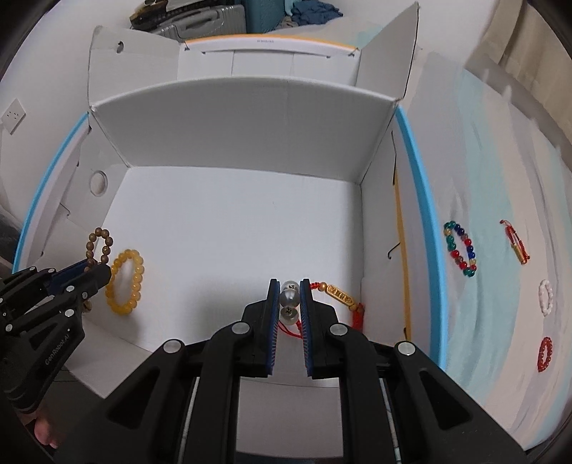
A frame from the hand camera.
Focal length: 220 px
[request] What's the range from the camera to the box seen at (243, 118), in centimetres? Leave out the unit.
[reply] 18.4
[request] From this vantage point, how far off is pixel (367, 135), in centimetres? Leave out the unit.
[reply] 18.6
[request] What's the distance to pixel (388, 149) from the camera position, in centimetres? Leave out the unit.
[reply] 16.5
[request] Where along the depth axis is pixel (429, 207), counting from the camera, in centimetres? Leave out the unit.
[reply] 10.6
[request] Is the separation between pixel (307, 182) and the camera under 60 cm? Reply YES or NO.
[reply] YES
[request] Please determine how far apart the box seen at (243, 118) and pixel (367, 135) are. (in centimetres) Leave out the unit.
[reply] 11.8
